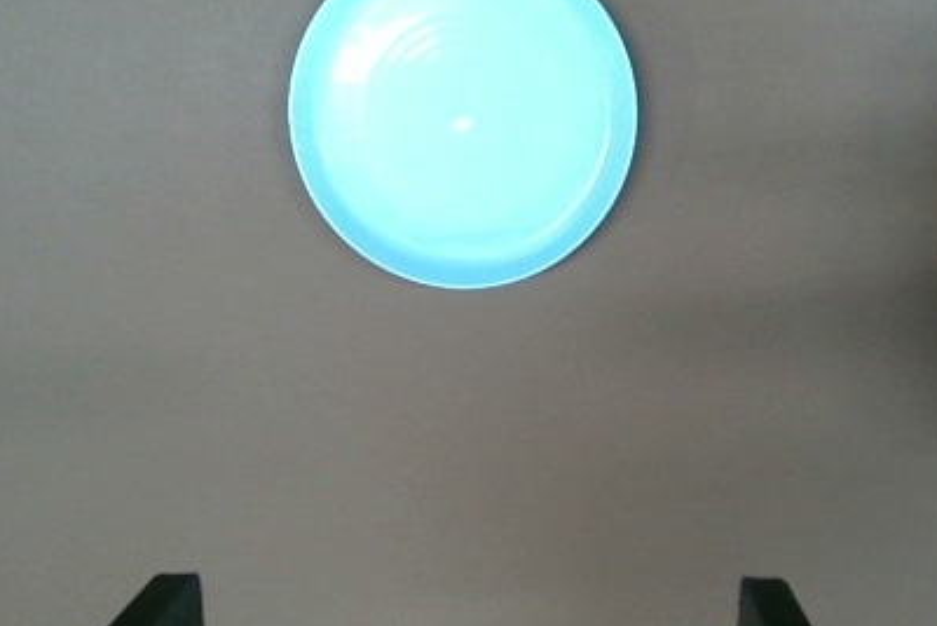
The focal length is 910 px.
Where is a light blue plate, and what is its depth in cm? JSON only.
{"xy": [464, 111], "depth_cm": 49.1}
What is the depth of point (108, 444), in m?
0.549
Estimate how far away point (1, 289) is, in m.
0.529
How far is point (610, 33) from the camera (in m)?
0.470
